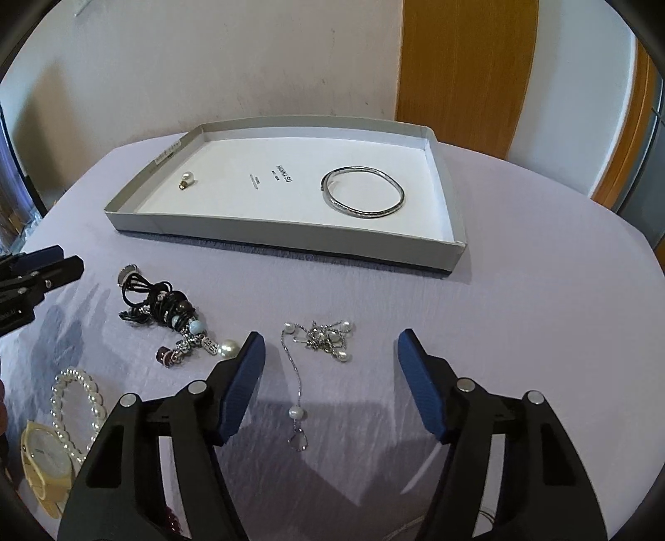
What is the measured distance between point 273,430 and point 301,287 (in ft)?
0.27

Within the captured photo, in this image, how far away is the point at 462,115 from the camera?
246 millimetres

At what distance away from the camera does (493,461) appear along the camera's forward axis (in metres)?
0.08

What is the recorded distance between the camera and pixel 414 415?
10.3cm

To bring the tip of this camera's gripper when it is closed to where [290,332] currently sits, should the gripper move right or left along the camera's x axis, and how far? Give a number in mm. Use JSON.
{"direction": "left", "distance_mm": 22}

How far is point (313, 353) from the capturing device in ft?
0.41

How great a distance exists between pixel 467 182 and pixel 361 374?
217mm

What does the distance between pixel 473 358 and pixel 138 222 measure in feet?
0.85

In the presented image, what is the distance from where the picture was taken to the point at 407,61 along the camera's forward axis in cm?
21.5

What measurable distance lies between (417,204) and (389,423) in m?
0.16

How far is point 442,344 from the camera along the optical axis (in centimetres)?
12.5

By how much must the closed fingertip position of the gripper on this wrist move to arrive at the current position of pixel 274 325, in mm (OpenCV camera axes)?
(-31, -7, 5)

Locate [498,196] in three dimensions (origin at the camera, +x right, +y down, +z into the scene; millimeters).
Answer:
(171, -77, 213)

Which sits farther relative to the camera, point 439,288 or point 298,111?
point 298,111

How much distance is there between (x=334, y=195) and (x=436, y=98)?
0.20m

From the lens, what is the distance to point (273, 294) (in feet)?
0.48

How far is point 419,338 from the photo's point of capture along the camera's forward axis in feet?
0.42

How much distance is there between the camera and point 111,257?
16.9 centimetres

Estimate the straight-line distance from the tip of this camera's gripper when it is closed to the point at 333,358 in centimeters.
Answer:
0.9

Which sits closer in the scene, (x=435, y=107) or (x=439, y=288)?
(x=439, y=288)

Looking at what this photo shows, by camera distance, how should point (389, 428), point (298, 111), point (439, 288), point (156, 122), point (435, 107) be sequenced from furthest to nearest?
point (156, 122)
point (298, 111)
point (435, 107)
point (439, 288)
point (389, 428)

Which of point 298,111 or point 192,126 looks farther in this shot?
point 192,126

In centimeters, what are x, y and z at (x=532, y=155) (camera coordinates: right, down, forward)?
(28.7, -16.6, 25.3)

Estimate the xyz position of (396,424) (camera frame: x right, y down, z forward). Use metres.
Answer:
(0.031, 0.071, 0.102)

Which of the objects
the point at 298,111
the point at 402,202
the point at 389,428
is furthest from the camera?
the point at 298,111

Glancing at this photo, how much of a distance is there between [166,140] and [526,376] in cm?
54.6

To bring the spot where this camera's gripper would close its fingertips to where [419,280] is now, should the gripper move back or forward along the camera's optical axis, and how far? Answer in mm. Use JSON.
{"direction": "forward", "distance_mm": 22}
